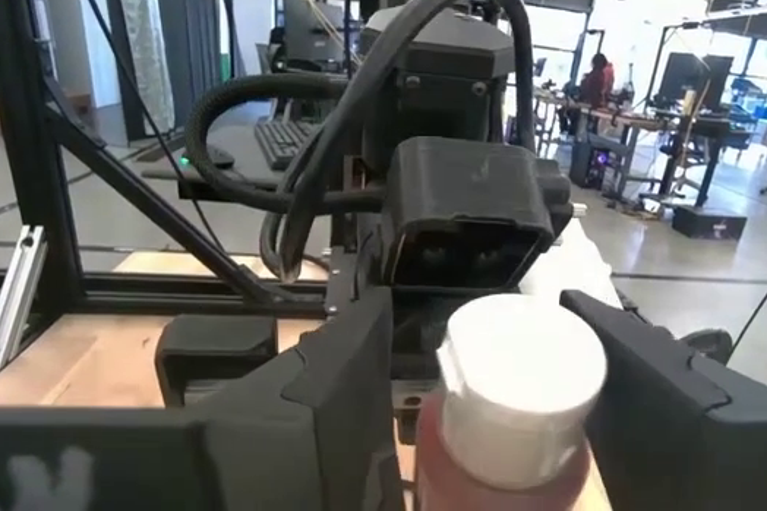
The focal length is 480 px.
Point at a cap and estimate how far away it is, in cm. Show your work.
Pixel: (523, 372)
Endpoints: (444, 392), (600, 392)
Apparent size = 600 - 444 = 156 px
True size ≈ 2.6 cm
Depth = focal length × true size / apparent size = 480 × 2.6 / 156 = 8.0 cm
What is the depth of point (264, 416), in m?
0.057
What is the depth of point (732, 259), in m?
3.660
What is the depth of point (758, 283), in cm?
327.9
